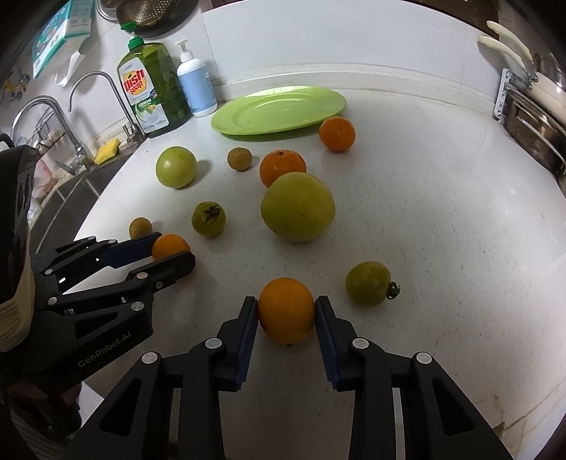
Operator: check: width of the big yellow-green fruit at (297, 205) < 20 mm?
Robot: no
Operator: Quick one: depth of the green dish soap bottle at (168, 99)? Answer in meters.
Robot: 0.323
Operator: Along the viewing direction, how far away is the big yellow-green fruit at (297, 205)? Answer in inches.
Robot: 5.3
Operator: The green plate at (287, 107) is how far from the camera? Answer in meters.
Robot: 0.321
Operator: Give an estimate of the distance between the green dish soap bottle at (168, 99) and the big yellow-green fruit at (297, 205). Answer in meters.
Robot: 0.408
